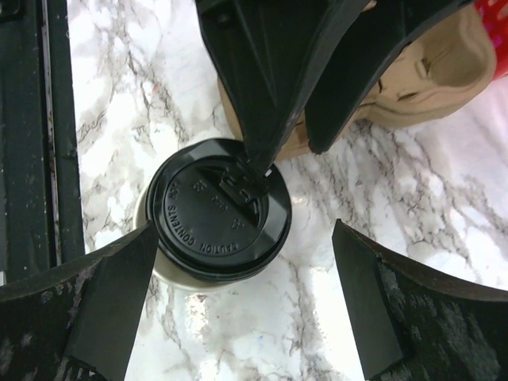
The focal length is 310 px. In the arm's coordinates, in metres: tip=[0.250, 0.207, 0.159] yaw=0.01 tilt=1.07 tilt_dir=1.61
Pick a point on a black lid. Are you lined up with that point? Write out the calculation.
Black lid: at (221, 216)
Going straight down, the gripper lands at: (247, 236)
Offset right in the picture ≈ -0.015 m
Offset up in the picture ≈ 0.012 m
Picture right, in the arm's axes = (cos(yaw), sin(yaw)) = (cos(0.01), sin(0.01)) = (1.000, 0.010)
Picture up, in the arm's axes = (-sin(yaw), cos(yaw)) = (-0.010, 1.000)
Move = offset right * picture right + offset up * picture up = -0.015 * (1.000, 0.010) + 0.012 * (-0.010, 1.000) = (-0.015, 0.012) m
Goal = tip + move = (0.250, 0.207) + (-0.015, 0.012) = (0.235, 0.219) m
Length of the move = sqrt((-0.015)^2 + 0.012^2) = 0.019 m
Lined up (within 0.02 m)? 0.019 < 0.02, so yes
